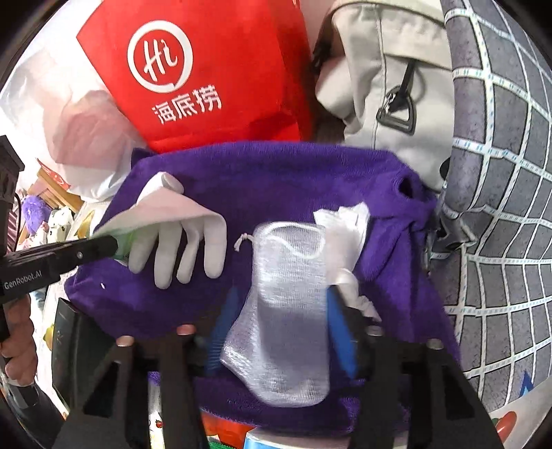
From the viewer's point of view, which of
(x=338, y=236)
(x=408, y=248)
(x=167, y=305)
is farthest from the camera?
(x=167, y=305)

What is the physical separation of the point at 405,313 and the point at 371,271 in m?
0.04

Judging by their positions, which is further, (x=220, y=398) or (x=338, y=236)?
(x=338, y=236)

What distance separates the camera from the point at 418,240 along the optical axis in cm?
12.0

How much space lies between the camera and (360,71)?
12.7cm

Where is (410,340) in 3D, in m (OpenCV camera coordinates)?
(0.072, 0.058, 0.092)

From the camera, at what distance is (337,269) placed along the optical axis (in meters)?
0.13

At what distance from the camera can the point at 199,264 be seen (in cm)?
17.3

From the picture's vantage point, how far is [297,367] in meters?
0.11

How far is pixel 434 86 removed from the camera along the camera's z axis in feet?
0.31

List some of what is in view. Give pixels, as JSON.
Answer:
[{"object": "white mesh drawstring pouch", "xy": [289, 287]}]

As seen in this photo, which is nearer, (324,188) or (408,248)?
(408,248)

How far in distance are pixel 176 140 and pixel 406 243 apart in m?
0.26

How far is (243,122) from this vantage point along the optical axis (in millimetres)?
185

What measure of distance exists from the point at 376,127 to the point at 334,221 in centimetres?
8.9

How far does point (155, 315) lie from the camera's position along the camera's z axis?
0.508 feet

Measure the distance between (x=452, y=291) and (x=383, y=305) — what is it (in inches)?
1.91

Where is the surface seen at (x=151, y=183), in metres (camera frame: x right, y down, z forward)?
(-0.141, -0.056, 0.197)
